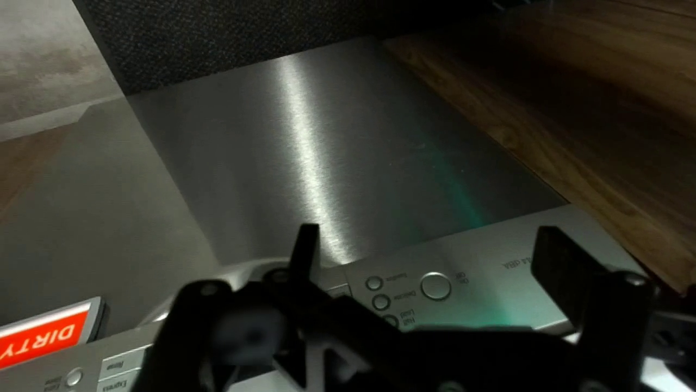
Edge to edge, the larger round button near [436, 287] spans 2.1 cm.
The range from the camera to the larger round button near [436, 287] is 28.5 cm.
